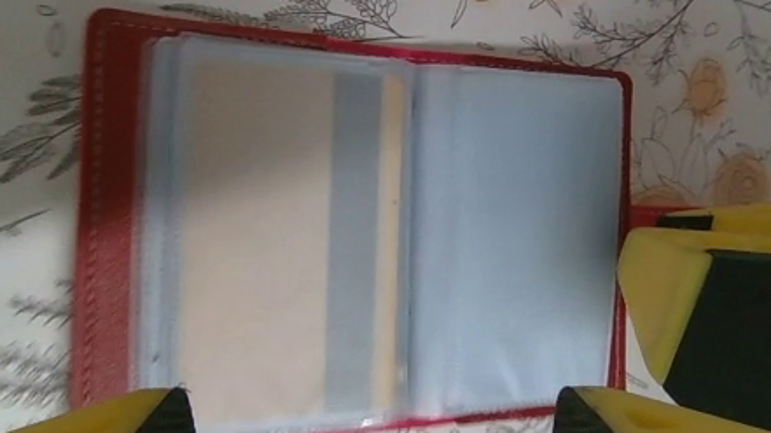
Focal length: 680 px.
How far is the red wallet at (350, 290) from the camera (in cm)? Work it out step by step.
Real size: about 10.0 cm
Edge pixels: (344, 431), (361, 43)
Size in pixels = sqrt((361 - 344)^2 + (431 - 43)^2) = 388 px
Distance = focal length * real size / size in pixels = 680 * 10.0 / 388 = 17.5 cm
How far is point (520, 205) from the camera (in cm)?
19.0
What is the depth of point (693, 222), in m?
0.191
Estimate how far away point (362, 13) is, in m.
0.184
